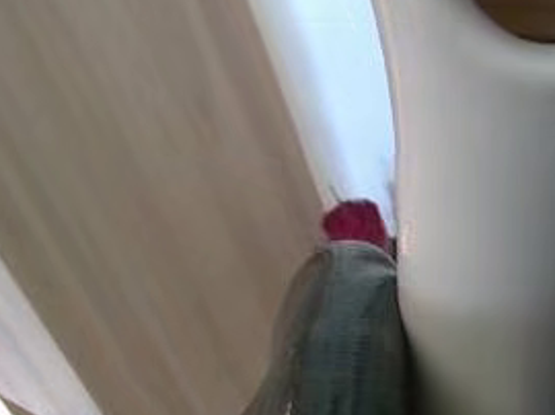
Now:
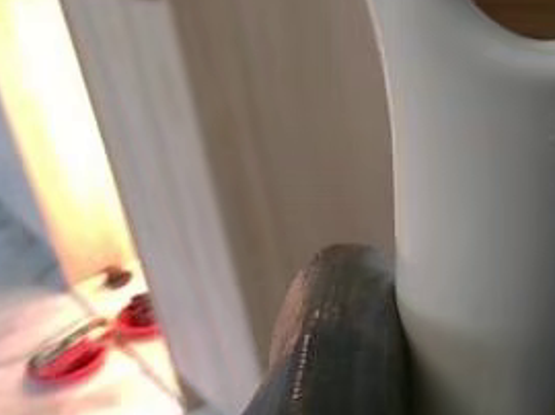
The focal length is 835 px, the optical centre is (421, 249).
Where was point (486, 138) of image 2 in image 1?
moved
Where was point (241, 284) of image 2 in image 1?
[22, 281]
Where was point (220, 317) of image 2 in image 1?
[16, 323]
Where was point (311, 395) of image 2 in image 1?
on the gripper
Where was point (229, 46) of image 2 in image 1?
out of view
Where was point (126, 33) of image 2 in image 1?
out of view
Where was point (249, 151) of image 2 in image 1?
out of view
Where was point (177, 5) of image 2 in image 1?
out of view
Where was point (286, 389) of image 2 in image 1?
on the gripper
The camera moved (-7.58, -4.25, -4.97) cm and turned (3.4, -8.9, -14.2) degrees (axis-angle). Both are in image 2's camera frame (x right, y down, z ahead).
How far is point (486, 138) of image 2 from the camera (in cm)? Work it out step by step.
Same point in image 1: it moved, so can't triangulate
Depth ≈ 6.5 cm
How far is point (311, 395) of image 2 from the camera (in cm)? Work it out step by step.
Same point in image 1: it moves with the camera, so can't triangulate
Depth ≈ 6.4 cm
